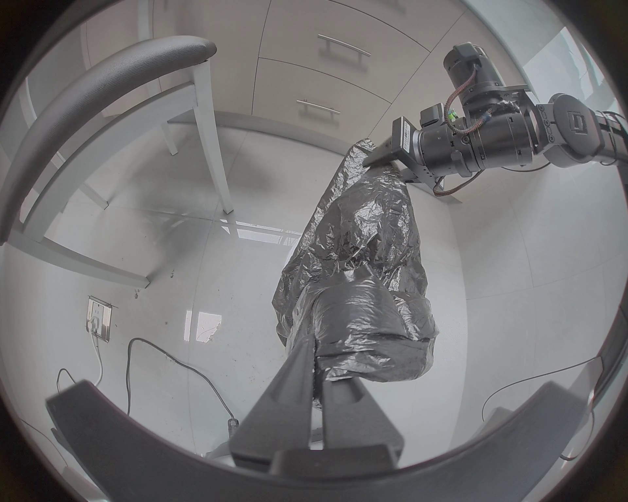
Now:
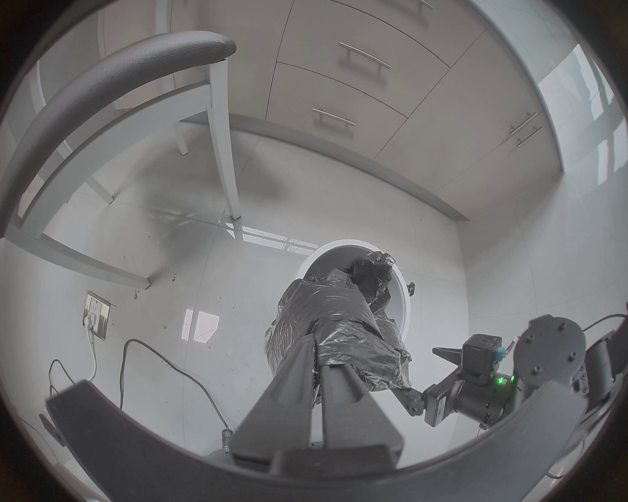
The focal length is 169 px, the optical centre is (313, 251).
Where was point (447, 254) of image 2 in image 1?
[441, 237]
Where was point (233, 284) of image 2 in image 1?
[230, 276]
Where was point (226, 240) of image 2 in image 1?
[221, 235]
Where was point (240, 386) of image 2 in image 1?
[243, 375]
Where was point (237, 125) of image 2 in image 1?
[224, 122]
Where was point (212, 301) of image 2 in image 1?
[210, 294]
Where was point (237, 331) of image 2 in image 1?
[237, 321]
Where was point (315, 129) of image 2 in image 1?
[301, 120]
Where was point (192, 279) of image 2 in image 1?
[190, 274]
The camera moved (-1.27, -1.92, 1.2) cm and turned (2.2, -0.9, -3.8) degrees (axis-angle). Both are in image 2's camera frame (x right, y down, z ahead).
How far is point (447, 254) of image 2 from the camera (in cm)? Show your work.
Same point in image 1: (441, 237)
Lens distortion: too large to triangulate
Depth ≈ 79.1 cm
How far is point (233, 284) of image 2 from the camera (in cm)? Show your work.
Same point in image 1: (230, 276)
Lens distortion: too large to triangulate
Depth ≈ 43.2 cm
